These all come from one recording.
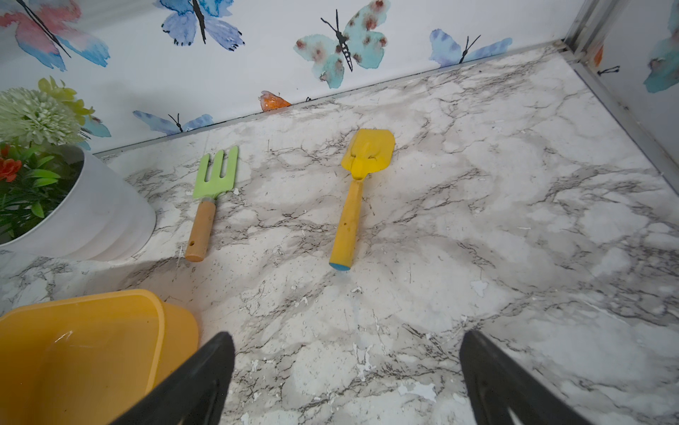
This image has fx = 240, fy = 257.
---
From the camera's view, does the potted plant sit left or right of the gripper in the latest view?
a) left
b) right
a) left
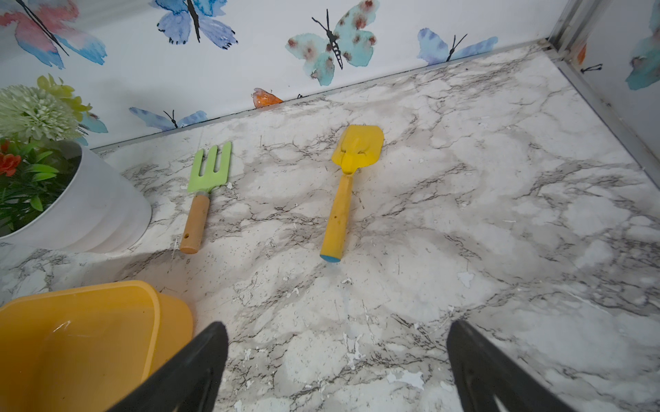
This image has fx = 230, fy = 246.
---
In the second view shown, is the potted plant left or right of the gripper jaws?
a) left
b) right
a) left
